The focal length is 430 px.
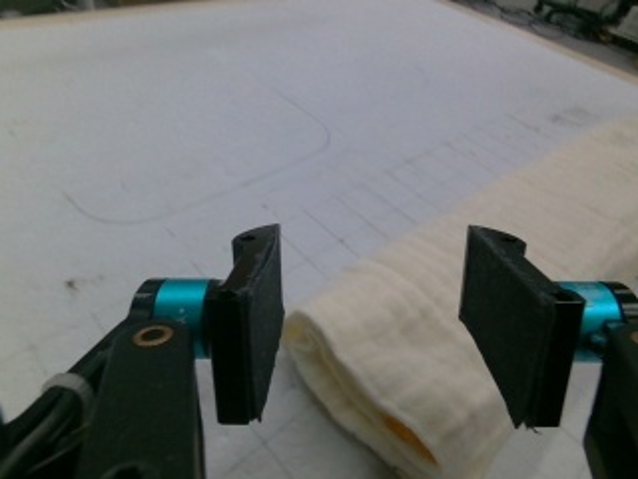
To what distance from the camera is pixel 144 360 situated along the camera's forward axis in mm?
63

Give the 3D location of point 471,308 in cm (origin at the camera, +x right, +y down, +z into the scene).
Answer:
(3.4, 1.5, 9.6)

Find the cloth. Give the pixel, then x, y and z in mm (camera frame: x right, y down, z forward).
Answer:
[529,222], at (92, -7, 186)

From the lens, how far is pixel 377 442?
4.99 inches

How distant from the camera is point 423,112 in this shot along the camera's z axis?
29.9cm

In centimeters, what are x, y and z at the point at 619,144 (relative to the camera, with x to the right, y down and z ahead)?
(17.9, -5.7, 25.1)

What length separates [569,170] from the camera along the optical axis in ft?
0.737

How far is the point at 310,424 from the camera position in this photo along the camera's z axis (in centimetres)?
13.6

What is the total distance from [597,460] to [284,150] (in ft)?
0.671

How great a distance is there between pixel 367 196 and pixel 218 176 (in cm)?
7.6

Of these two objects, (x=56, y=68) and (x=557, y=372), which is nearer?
(x=557, y=372)

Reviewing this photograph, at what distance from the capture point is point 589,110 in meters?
0.345

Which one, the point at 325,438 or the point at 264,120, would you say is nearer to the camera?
the point at 325,438

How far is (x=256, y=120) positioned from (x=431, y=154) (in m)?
0.108

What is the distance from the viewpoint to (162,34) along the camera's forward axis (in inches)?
13.12

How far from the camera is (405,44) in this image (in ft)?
1.290

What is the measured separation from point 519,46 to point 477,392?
1.410 feet
